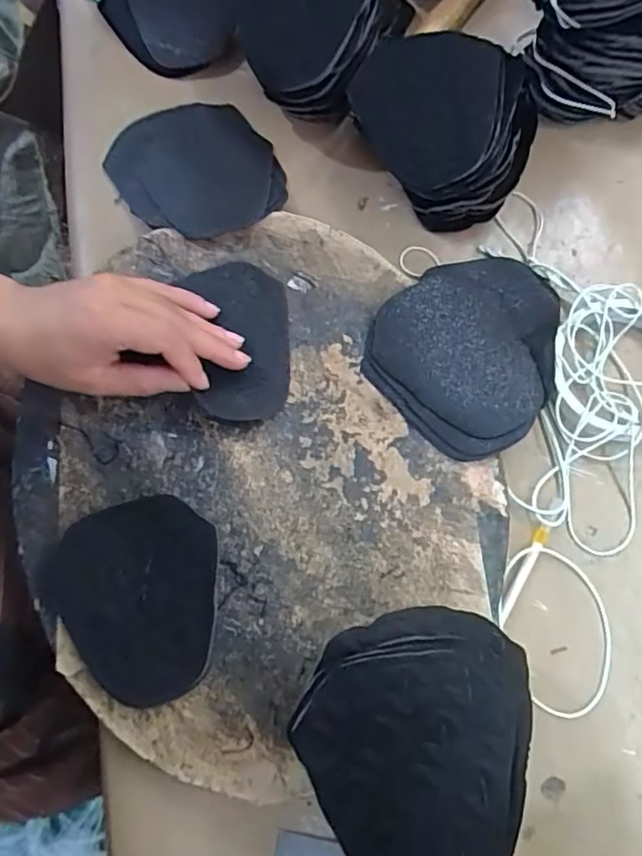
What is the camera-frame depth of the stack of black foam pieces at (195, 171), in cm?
41.6
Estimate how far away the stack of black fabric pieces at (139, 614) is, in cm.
33.3
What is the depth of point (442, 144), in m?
0.366
